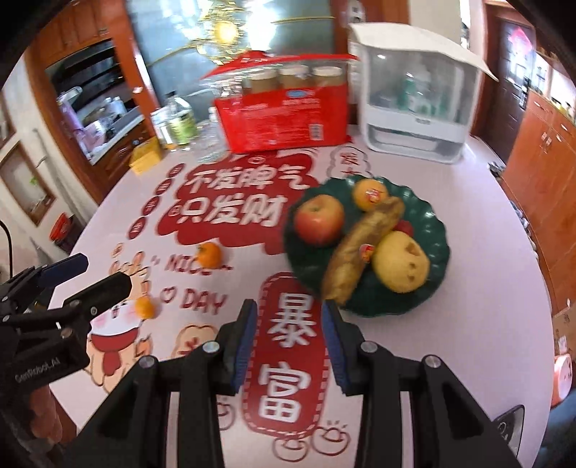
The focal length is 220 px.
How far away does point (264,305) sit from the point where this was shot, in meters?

0.272 m

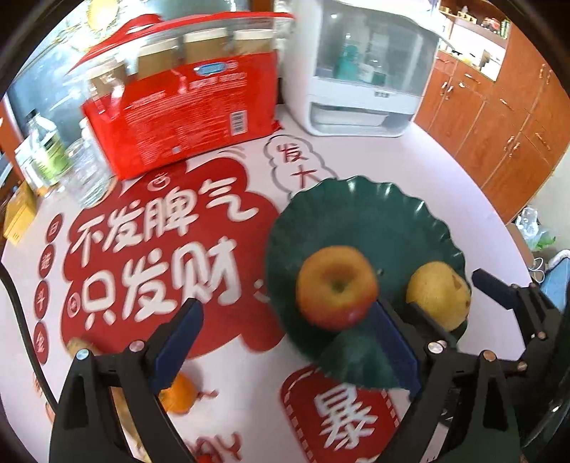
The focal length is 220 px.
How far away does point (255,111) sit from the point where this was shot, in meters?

0.286 m

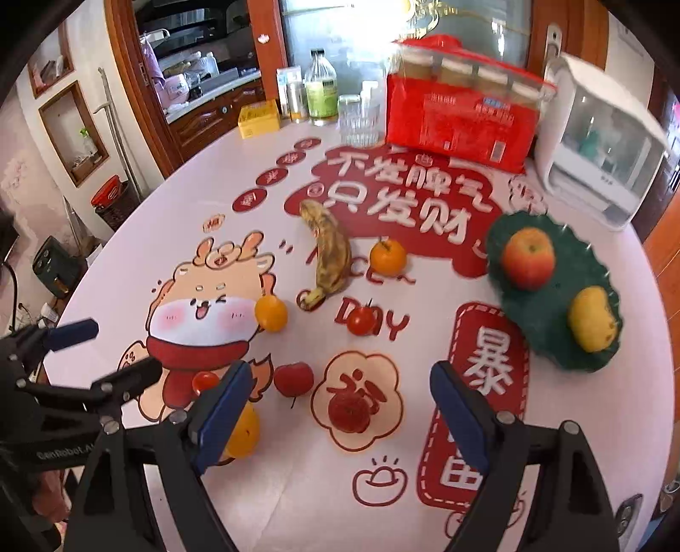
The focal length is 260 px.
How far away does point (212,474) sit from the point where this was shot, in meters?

0.174 m

